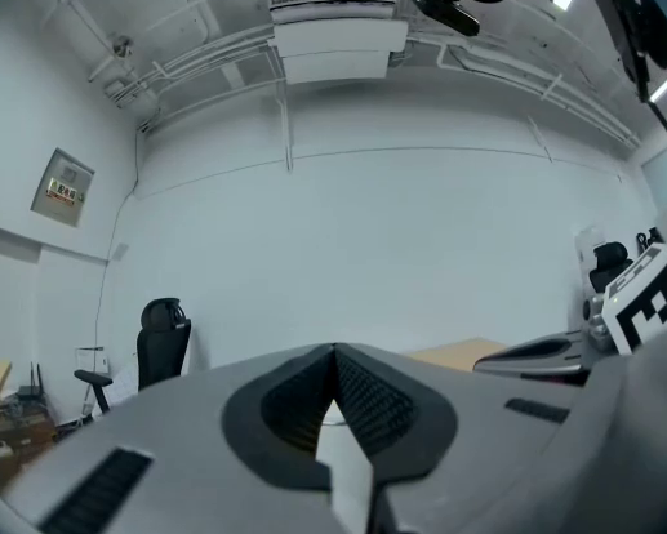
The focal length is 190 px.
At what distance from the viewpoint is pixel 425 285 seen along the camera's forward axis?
1030 mm

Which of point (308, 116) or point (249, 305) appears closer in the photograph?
point (249, 305)

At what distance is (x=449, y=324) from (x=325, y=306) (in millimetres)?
703

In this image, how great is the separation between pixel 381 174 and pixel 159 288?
5.686ft

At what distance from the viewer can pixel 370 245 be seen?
3.545 ft

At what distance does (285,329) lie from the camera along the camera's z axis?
1.038m

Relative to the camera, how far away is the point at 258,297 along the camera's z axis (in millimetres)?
1072

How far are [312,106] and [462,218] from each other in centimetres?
143.7

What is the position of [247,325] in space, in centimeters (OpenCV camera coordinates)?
(-49.4, 34.4, 105.1)

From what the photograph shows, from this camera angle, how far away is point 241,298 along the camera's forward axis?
107.7cm

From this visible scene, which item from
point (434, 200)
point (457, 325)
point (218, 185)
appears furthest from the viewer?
point (218, 185)

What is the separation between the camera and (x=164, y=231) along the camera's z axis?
118.5cm

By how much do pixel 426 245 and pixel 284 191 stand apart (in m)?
0.935

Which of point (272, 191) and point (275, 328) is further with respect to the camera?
point (272, 191)

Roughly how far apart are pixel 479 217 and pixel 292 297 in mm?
1270

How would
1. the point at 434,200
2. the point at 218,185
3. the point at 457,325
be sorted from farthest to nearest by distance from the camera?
the point at 218,185 → the point at 434,200 → the point at 457,325

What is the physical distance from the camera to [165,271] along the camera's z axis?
1134 millimetres

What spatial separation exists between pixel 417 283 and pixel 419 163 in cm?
81.0

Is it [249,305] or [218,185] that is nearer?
[249,305]

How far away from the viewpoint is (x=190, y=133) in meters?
1.337

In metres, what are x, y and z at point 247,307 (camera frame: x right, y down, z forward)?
(-0.498, 0.241, 1.067)

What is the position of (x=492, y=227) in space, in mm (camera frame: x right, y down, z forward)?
(1040, -239, 1051)

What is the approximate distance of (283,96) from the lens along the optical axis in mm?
1209
